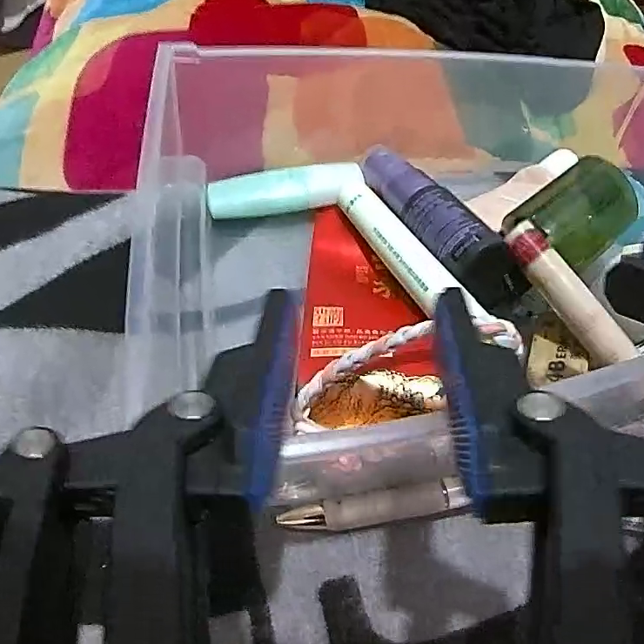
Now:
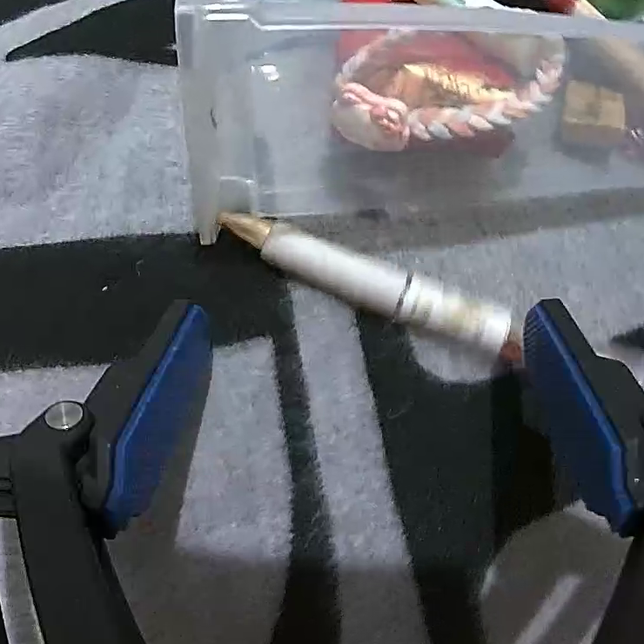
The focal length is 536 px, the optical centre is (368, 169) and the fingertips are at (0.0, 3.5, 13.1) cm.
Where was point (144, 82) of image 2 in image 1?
[119, 356]
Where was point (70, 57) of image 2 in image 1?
[49, 332]
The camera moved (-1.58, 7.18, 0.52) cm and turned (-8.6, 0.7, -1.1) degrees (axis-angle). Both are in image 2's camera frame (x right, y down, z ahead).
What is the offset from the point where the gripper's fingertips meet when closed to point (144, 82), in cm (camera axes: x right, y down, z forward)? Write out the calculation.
Match in image 1: (119, 356)
Lens distortion: too large to triangulate
Estimated depth: about 17.5 cm
Right of the camera: about -7.9 cm
Down from the camera: about -3.1 cm
Offset = (right, down, depth) - fingertips = (-7.9, -3.1, 17.5) - (0.0, 3.5, 13.1) = (-7.9, -6.6, 4.4) cm
Would closing now pinch that exact spot? no
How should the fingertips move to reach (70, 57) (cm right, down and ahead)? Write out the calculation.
Match in image 1: (49, 332)
Lens distortion: too large to triangulate
Estimated depth: about 16.5 cm
Right of the camera: about -10.5 cm
Down from the camera: about -4.0 cm
Offset = (right, down, depth) - fingertips = (-10.5, -4.0, 16.5) - (0.0, 3.5, 13.1) = (-10.5, -7.5, 3.4) cm
Would closing now pinch that exact spot? no
